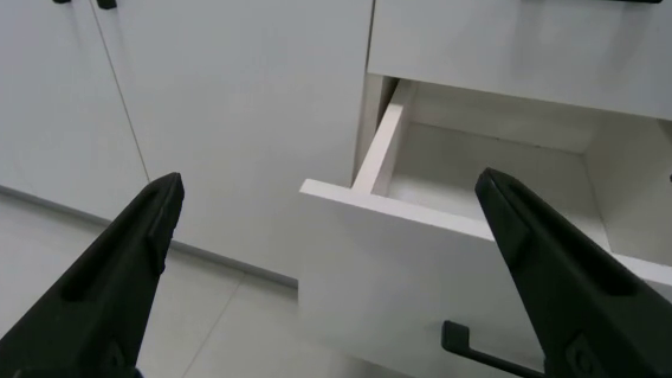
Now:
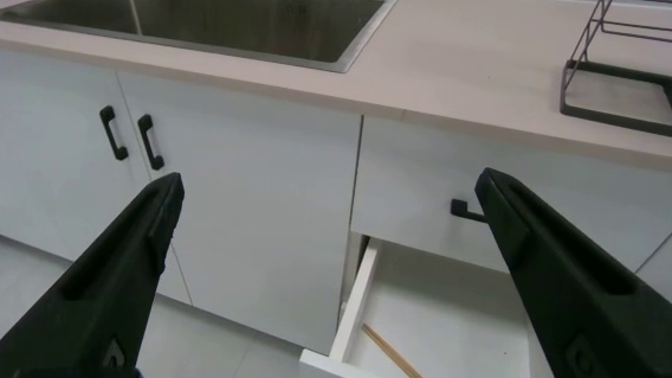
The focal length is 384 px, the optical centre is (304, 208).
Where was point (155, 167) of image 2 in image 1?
[105, 8]
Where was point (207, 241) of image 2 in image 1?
[179, 128]
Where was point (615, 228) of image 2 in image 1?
out of view
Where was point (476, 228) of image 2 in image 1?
[554, 28]
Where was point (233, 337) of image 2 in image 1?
[218, 279]
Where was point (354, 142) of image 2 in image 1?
out of view
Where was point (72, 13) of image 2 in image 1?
out of view
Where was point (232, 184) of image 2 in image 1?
[205, 19]
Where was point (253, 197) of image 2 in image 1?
[234, 36]
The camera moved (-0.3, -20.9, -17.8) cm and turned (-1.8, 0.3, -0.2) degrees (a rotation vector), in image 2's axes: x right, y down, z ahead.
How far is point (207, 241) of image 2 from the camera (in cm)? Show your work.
In image 1: (179, 128)
Lens distortion: small
With the camera's turn undone = (179, 128) rotated by (1.8, -0.3, 0.2) degrees = (176, 115)
Shift in y = 115 − 241 = -126 px
Pixels from centre = 115 − 208 = -93 px
Depth = (focal length × move down − pixels from centre × move ahead) ÷ shift = (384 × (-20.9) − (-93) × (-17.8)) ÷ (-126) = (-8025.6 − 1655.4) ÷ (-126) = -9681 ÷ (-126) = 76.8 cm
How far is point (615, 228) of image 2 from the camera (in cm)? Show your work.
In image 1: out of view, so can't triangulate
Depth by eye ≈ 46.5 cm
